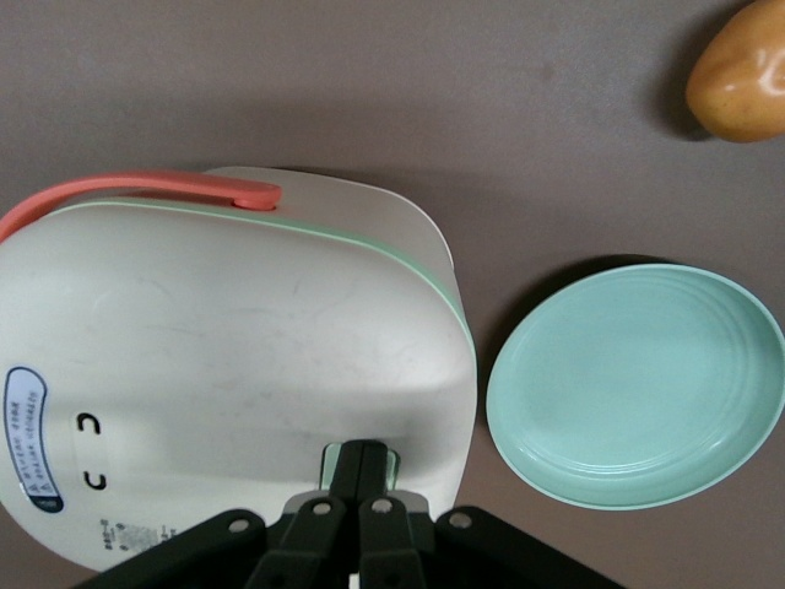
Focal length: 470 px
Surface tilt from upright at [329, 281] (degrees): 40 degrees
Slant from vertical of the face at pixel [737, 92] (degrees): 60 degrees
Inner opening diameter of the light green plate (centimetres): 18.7 cm
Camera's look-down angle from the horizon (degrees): 68 degrees
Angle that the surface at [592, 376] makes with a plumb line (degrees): 89 degrees
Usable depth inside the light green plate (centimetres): 1.8 cm
